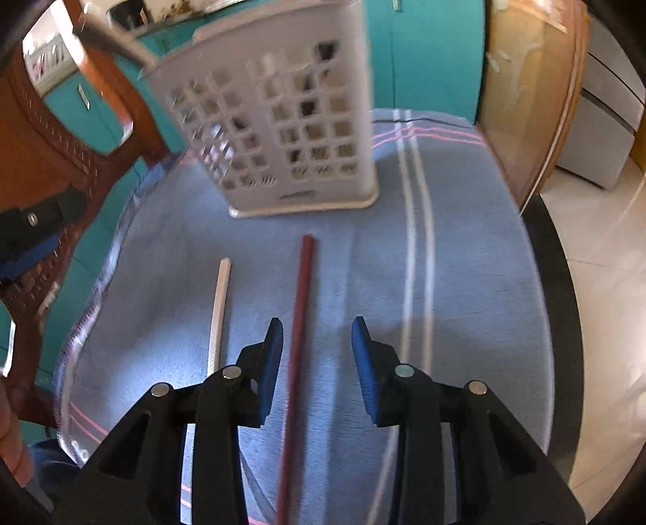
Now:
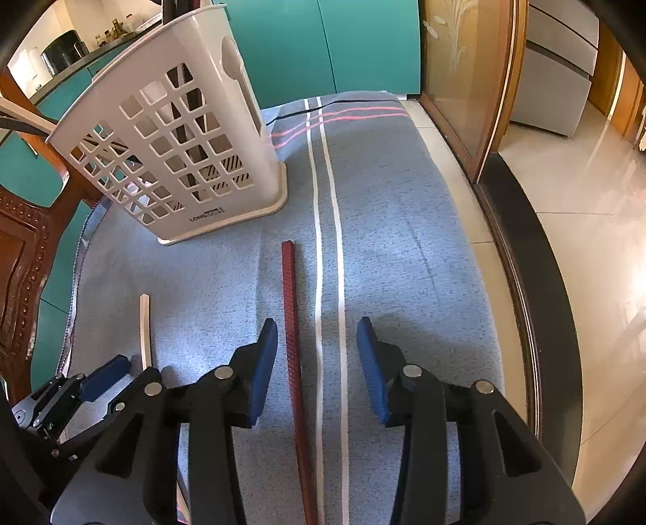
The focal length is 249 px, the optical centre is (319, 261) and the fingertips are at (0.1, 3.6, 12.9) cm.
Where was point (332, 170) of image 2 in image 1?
[425, 180]
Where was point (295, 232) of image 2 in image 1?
[387, 229]
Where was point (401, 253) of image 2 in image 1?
[482, 266]
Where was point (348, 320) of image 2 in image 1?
[433, 318]
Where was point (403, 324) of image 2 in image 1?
[479, 328]
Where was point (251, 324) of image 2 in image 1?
[337, 309]
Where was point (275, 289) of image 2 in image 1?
[366, 279]
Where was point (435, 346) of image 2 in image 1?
[504, 351]
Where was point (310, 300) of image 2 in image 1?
[399, 296]
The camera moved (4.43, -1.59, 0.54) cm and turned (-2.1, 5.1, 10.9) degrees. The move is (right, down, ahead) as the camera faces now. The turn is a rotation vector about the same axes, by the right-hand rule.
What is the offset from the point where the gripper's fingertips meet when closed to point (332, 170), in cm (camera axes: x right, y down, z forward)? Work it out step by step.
In image 1: (425, 180)
Lens distortion: too large to triangulate
Depth by eye ≈ 18.2 cm
Right of the camera ≈ 1.0 cm
Down from the camera ≈ -7.0 cm
From the fingertips = (right, down, depth) − fingertips = (1.0, -7.0, 18.2) − (0.1, 3.6, 12.9) = (0.9, -10.6, 5.3) cm
Is that point where the fingertips would close? no
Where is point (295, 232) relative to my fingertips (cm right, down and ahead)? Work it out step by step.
In image 1: (387, 229)
Lens distortion: small
With the camera's turn undone = (387, 229) rotated by (2.1, -5.1, -10.9) degrees = (356, 210)
Parallax in x = 356 − 295 = 61 px
Pixels from centre = 356 − 319 = 37 px
Depth = (focal length × move right − pixels from centre × move ahead) / parallax = (249 × 4.43 − 37 × 0.54) / 61 = (1103.07 − 19.98) / 61 = 1083.09 / 61 = 17.8 cm
Right of the camera = (x − centre x) × depth / focal length = (295 − 319) × 17.8 / 249 = -1.7 cm
Down from the camera = (y − centre y) × depth / focal length = (232 − 261) × 17.8 / 249 = -2.1 cm
From the fingertips = (right, down, depth) − fingertips = (-1.7, -2.1, 17.8) − (0.1, 3.6, 12.9) = (-1.8, -5.7, 4.9) cm
Is that point where the fingertips would close? no
